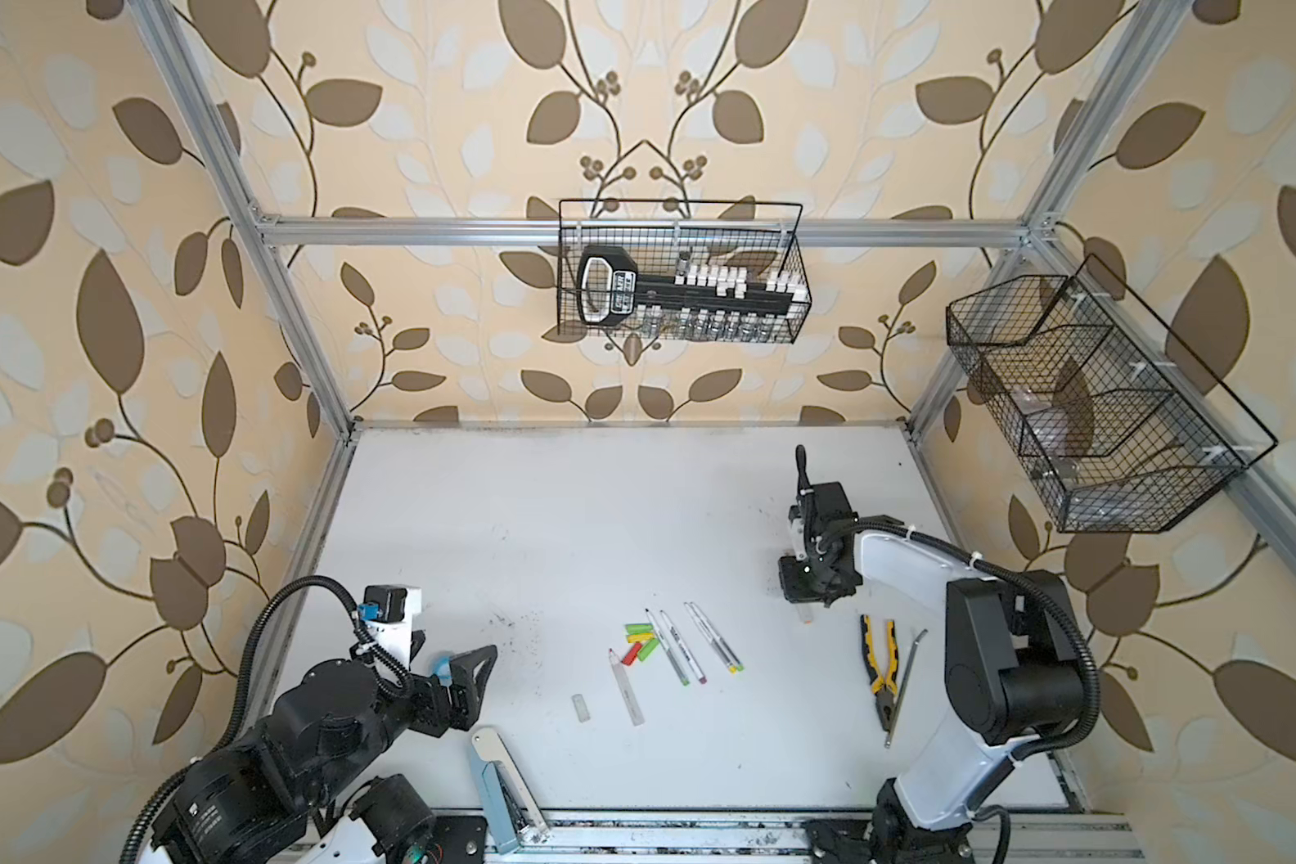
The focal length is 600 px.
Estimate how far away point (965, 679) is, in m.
0.513
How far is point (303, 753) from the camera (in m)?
0.444
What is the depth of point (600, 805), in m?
0.788
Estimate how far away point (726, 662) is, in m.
0.908
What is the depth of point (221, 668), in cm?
89.5
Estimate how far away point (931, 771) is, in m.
0.605
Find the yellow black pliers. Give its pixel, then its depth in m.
(887, 686), 0.867 m
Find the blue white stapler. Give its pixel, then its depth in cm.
(515, 820), 75.5 cm
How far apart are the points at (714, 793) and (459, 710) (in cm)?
41.6
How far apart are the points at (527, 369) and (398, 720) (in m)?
0.789
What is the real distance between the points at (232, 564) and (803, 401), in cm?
107.2
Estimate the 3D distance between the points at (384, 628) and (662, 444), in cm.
80.4
